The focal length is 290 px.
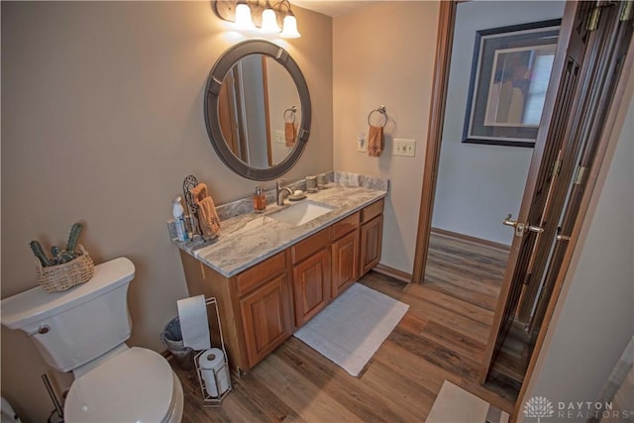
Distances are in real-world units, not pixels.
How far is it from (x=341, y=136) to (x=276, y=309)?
1.61 metres

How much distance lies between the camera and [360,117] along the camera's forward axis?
96.8 inches

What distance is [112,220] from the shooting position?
4.80 feet

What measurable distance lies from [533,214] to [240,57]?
1815mm

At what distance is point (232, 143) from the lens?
1878 millimetres

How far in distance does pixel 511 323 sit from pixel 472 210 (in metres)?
1.44

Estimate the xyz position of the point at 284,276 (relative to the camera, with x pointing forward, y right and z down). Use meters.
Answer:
(1.73, -0.19, 0.39)

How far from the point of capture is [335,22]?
2.34m

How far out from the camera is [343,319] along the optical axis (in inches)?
84.9

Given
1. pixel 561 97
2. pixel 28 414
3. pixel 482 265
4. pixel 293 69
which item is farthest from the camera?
pixel 482 265

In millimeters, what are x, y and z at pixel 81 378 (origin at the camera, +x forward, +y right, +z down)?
(1230, -998, 710)

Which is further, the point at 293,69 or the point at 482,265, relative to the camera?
the point at 482,265

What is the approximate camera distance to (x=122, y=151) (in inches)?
56.3

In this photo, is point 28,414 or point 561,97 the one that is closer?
point 561,97

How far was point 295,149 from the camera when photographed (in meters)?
2.32

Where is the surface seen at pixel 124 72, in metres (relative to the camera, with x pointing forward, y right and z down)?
(1.37, -0.91, -0.66)

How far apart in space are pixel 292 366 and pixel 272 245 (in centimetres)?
80

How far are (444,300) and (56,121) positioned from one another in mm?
2656

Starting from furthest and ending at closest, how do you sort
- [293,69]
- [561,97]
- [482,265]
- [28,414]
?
[482,265] > [293,69] > [28,414] > [561,97]

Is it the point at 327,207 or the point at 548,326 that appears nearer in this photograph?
the point at 548,326

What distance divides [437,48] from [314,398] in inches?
90.9

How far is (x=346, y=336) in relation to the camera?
201 cm

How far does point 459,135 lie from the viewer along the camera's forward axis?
119 inches
